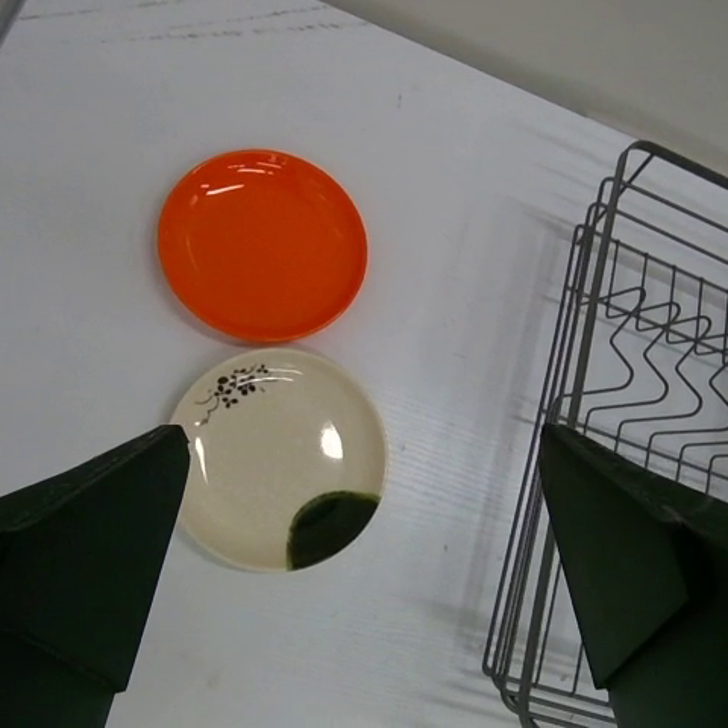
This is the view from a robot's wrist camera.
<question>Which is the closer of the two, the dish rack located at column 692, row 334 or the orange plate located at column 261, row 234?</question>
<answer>the orange plate</answer>
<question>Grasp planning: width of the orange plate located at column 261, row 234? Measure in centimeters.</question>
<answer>15.2 centimeters</answer>
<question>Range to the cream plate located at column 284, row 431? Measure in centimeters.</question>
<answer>41.9 centimeters</answer>
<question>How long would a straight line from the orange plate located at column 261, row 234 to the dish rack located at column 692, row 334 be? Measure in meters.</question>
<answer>0.391 meters</answer>
